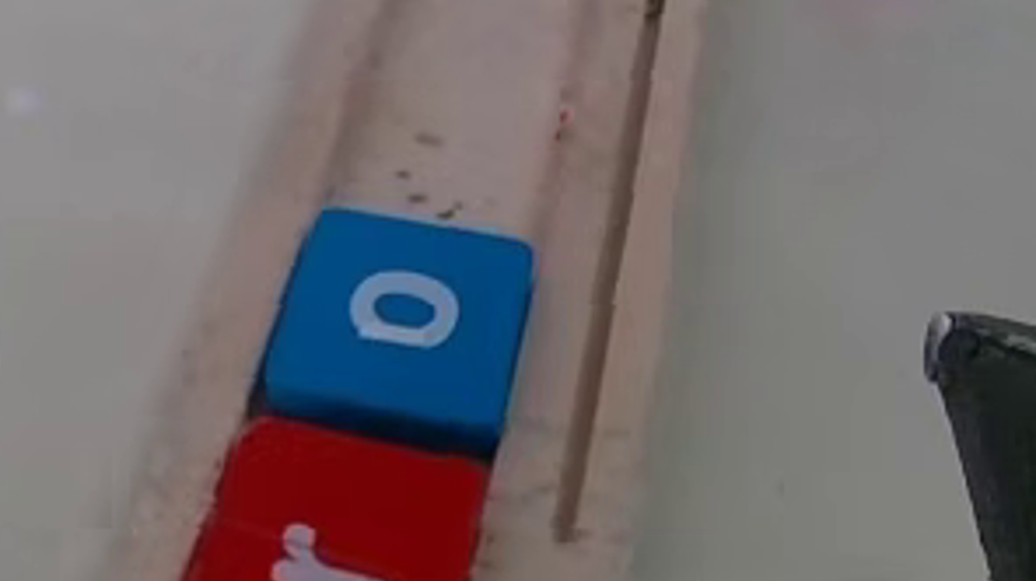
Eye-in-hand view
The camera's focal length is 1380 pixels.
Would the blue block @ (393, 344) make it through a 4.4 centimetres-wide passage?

yep

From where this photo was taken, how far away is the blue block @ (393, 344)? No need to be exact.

17 centimetres

